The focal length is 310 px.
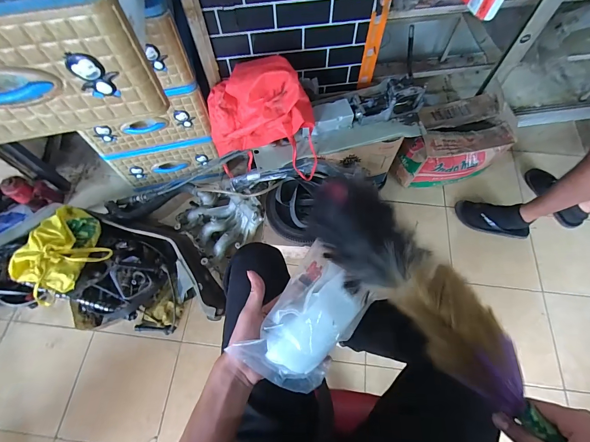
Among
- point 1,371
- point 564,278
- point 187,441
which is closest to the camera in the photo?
point 187,441

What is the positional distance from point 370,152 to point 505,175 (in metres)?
0.590

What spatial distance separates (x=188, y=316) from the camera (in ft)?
3.337

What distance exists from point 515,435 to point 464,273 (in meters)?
0.829

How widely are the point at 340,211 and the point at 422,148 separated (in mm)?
770

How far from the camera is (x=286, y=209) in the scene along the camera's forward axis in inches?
39.19

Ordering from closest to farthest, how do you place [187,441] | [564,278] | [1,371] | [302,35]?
1. [187,441]
2. [302,35]
3. [1,371]
4. [564,278]

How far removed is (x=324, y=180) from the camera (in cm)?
101.8

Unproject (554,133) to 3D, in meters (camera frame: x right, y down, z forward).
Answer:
(1.080, -0.366, 1.275)

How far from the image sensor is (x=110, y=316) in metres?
0.945

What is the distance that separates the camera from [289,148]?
91.0 cm

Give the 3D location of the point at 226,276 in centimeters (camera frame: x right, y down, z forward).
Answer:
(-12.6, 10.3, 56.5)

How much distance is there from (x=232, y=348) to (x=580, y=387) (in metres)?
1.114

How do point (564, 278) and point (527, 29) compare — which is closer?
point (527, 29)

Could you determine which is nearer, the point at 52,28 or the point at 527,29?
the point at 52,28

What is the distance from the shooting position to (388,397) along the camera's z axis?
1.764ft

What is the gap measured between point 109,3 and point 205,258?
74.9cm

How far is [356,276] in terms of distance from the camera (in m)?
0.390

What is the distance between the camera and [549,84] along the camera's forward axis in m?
1.214

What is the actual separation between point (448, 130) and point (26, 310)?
1.556 metres

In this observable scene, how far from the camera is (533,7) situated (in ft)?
2.828

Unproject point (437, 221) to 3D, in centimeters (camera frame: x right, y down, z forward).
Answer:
(53.4, 0.1, 115.1)
